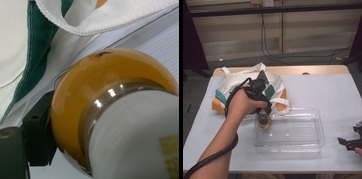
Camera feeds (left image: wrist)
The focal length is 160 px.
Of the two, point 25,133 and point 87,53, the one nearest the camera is point 25,133.
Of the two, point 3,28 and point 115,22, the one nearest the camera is point 115,22.
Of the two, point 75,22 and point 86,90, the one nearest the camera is point 86,90.
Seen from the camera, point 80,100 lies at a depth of 3.1 in.
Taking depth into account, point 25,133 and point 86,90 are 1.5 in apart.
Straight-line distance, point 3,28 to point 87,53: 4.1 in.
